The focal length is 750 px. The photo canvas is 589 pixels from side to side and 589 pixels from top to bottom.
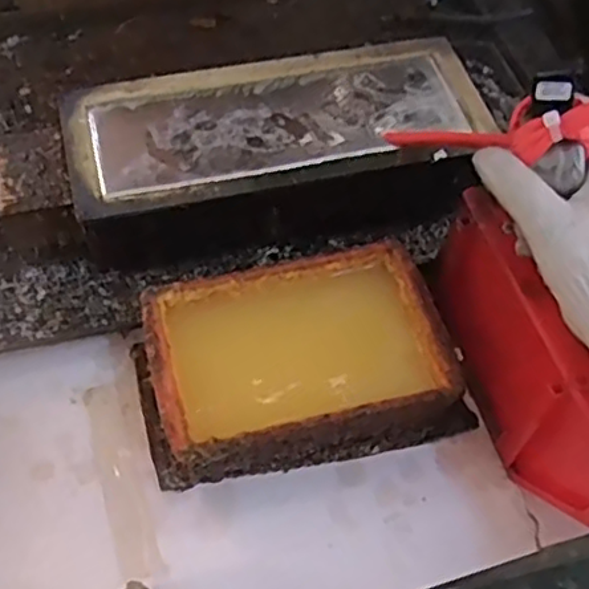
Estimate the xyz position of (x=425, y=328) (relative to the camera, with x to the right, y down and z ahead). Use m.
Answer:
(0.091, 0.024, 0.525)

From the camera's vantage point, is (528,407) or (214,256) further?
(214,256)

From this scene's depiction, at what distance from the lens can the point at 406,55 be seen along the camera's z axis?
0.665 meters

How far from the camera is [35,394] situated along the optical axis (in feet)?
1.791

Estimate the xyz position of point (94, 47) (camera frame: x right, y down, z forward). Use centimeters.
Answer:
(-20.4, -25.2, 76.6)

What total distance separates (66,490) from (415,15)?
599 millimetres

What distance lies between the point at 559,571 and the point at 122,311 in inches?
39.09

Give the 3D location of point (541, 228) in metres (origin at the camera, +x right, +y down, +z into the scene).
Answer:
(0.145, -0.038, 0.442)

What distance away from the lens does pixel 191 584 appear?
1.588ft

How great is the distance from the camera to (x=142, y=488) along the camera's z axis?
0.511 m

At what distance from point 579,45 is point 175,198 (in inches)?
21.97

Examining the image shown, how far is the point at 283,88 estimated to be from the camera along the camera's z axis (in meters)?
0.630

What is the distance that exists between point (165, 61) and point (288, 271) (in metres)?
0.328

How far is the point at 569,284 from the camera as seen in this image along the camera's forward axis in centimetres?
43.9

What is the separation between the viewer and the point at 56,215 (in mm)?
570

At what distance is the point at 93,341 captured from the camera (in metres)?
0.574

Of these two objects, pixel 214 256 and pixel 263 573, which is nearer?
pixel 263 573

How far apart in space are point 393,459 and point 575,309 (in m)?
0.168

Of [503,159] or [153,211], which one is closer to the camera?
[503,159]

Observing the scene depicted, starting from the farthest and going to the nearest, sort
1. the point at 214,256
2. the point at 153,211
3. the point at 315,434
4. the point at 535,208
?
the point at 214,256, the point at 153,211, the point at 315,434, the point at 535,208

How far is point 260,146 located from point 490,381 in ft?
0.818

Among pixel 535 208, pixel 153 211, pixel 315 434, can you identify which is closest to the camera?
pixel 535 208

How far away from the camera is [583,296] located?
43.4 centimetres
